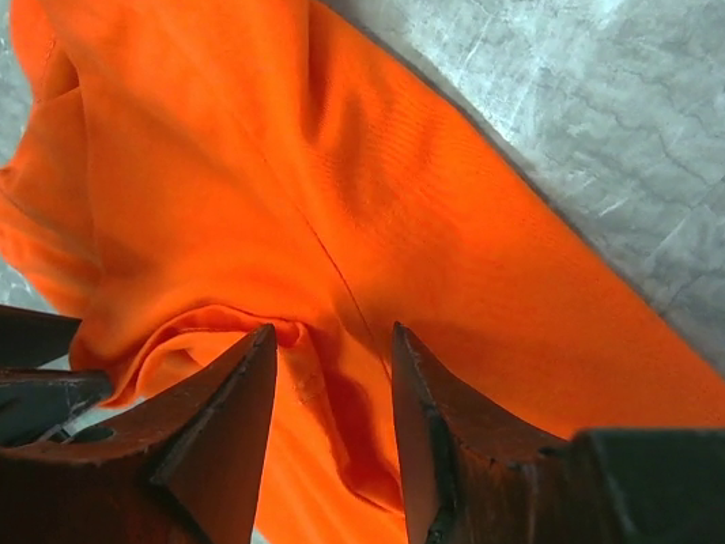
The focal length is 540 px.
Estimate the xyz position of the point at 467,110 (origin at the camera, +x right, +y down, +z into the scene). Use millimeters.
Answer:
(26, -40, 133)

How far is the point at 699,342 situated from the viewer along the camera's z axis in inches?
4.98

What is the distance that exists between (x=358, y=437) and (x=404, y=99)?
0.364 feet

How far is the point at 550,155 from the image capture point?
5.01 inches

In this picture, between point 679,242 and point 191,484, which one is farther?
point 679,242

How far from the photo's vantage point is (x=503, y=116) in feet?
0.424

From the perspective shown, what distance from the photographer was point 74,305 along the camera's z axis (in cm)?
26.4

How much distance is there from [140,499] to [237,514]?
0.049 metres

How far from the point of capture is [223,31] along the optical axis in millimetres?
132

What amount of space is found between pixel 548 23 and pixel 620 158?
0.034 metres

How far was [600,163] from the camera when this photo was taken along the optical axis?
12.2 cm

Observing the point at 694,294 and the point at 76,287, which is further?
the point at 76,287

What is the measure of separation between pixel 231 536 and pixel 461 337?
0.080 metres

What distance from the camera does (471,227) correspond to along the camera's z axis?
13.7 centimetres

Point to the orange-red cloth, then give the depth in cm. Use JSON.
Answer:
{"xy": [313, 192], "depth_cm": 13.6}

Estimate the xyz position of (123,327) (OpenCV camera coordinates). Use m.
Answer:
(-0.095, 0.022, 0.209)

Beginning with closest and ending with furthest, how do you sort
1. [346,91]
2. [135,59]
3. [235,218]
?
[346,91] < [135,59] < [235,218]

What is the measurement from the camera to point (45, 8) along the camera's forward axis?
0.163 metres
